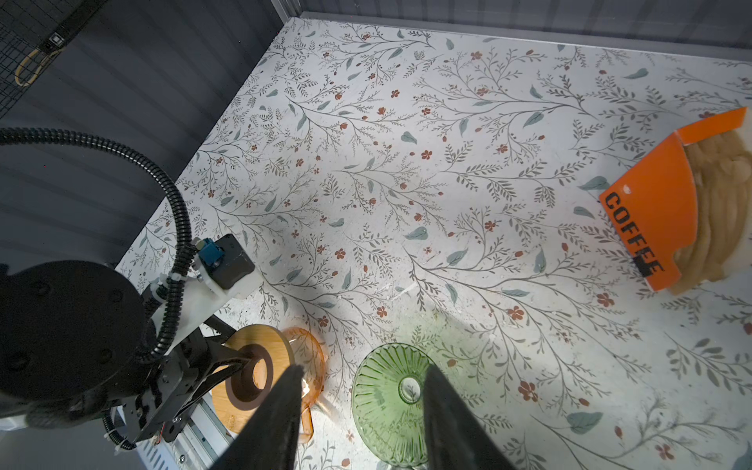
- gripper advance needed to reach the orange COFFEE box at [651, 204]: 17 centimeters
- left or right from the gripper to the orange COFFEE box at [651, 204]: Right
